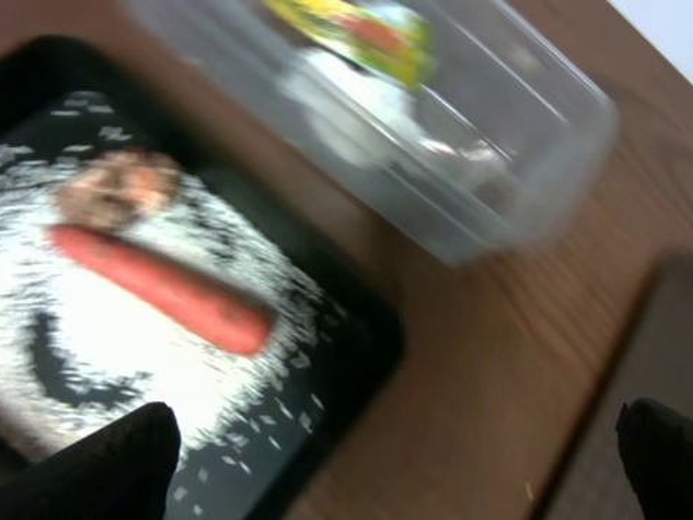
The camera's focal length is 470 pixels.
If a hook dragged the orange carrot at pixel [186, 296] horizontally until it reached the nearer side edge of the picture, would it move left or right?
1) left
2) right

1) left

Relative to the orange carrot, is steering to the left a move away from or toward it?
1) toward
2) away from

1) toward

